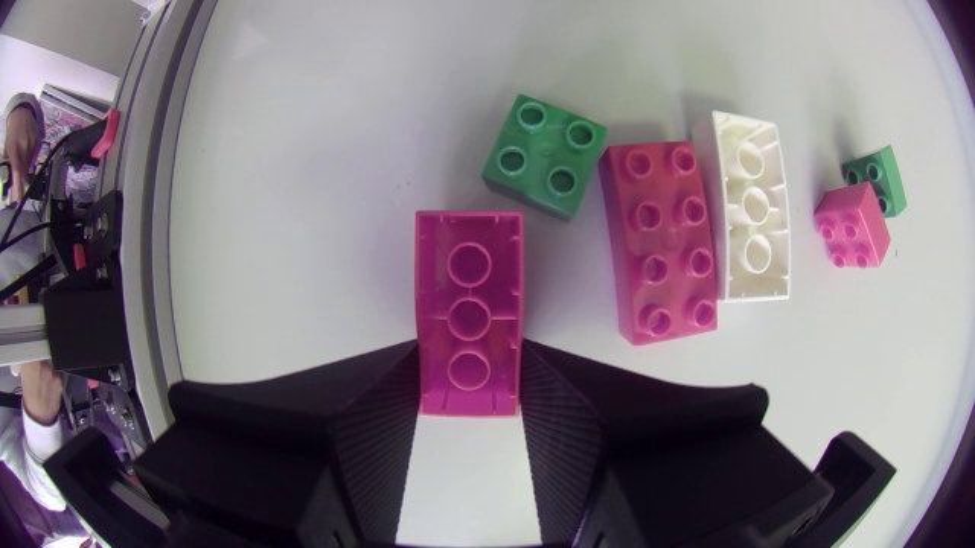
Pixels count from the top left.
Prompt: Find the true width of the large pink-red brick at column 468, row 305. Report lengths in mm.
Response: 33 millimetres or so.

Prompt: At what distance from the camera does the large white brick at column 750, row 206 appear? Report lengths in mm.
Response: About 88 millimetres from the camera.

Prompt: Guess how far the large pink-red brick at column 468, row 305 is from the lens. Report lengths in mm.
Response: 103 millimetres.

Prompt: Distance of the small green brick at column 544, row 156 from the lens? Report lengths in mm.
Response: Looks like 102 millimetres.

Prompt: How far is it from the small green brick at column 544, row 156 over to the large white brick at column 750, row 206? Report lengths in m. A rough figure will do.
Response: ~0.07 metres

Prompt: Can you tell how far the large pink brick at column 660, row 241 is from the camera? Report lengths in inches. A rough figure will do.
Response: Depth: 4 inches.

